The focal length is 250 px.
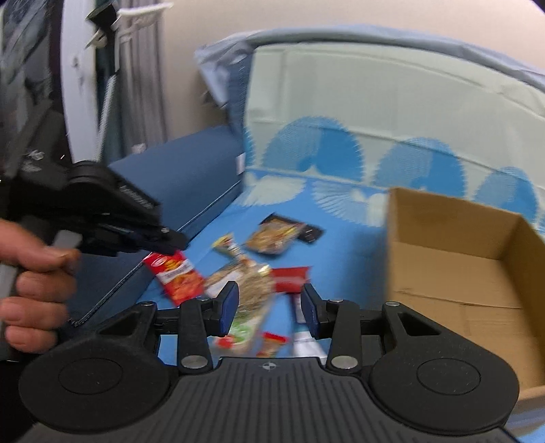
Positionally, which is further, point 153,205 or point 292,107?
point 292,107

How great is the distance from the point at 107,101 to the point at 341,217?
0.763 m

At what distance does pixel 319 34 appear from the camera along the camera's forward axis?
53.8cm

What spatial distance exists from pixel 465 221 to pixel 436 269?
0.330 feet

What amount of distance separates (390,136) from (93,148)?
1.150 meters

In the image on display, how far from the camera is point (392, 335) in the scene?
0.218ft

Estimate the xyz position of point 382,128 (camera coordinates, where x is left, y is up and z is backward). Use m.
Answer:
(-0.284, 0.251, -0.563)

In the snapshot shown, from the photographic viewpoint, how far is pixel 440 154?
0.527 meters

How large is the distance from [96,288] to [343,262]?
0.390 meters

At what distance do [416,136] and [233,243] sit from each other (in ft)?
1.689

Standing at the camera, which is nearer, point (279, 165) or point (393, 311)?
point (393, 311)

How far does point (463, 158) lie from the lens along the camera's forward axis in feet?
1.652

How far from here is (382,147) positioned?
0.577m

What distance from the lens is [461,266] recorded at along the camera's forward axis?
0.341m

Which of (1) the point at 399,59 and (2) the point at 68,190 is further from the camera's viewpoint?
(1) the point at 399,59

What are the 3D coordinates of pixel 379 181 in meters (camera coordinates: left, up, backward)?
(-0.281, 0.121, -0.606)

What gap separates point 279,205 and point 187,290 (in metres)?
0.344

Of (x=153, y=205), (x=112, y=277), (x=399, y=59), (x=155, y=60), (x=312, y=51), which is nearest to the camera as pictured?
(x=153, y=205)

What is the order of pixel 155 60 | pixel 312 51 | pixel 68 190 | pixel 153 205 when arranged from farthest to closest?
pixel 155 60
pixel 312 51
pixel 153 205
pixel 68 190

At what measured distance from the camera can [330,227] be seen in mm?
521

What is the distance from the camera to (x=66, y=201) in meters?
0.132

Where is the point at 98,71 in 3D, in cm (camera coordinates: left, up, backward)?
(61.7, 56.5, -62.4)

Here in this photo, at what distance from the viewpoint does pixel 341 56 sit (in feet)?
1.764
